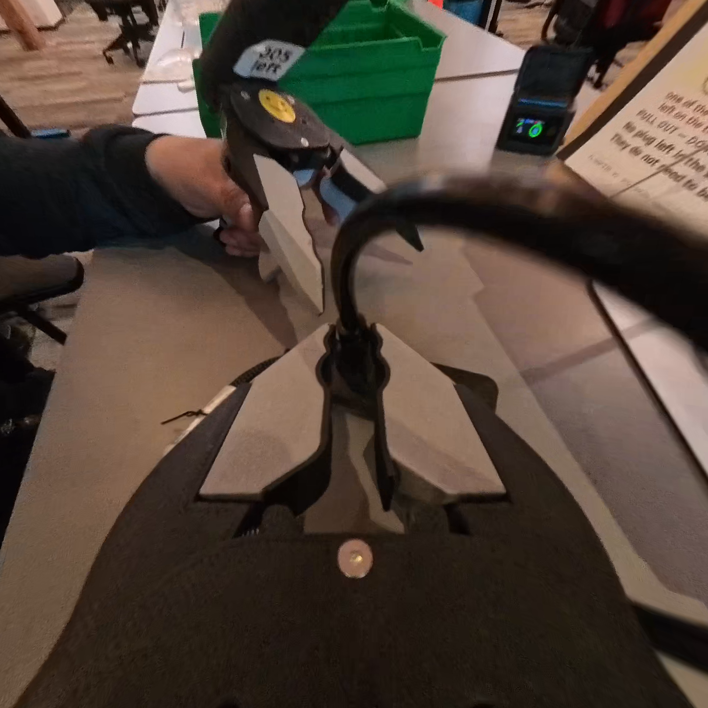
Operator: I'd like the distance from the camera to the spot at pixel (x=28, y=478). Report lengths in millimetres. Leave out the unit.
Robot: 185
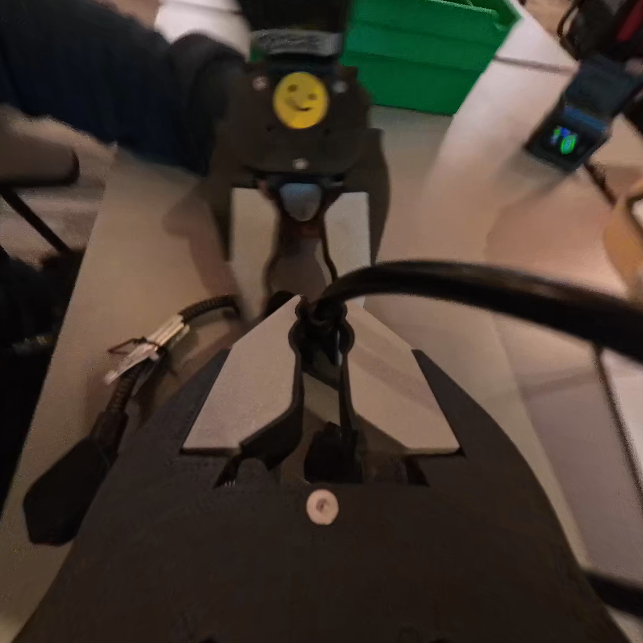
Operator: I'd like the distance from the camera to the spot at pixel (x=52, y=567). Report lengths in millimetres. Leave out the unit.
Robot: 133
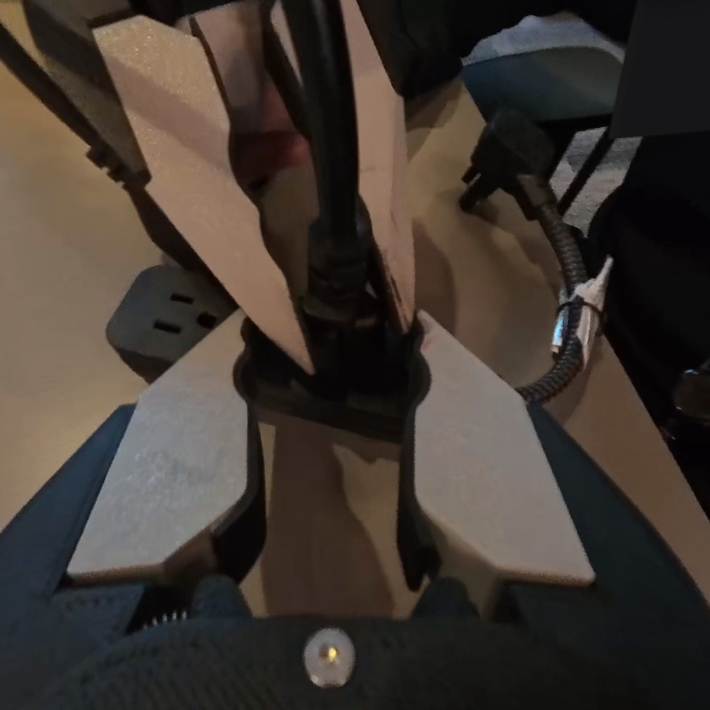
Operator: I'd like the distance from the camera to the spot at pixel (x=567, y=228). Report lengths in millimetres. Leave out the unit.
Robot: 187
